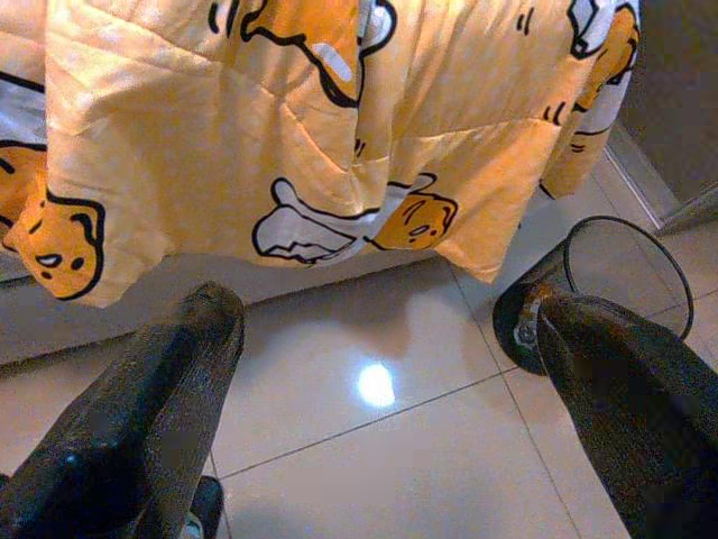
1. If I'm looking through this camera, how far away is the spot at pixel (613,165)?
118.1 cm.
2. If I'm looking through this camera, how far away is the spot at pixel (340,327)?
81.4 cm.
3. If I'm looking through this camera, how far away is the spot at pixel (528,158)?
54.7 cm.
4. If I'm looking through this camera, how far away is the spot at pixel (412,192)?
56.8 cm.
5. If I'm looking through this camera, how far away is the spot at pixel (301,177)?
41.8 cm.
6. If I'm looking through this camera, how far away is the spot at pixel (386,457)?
73.6 cm.
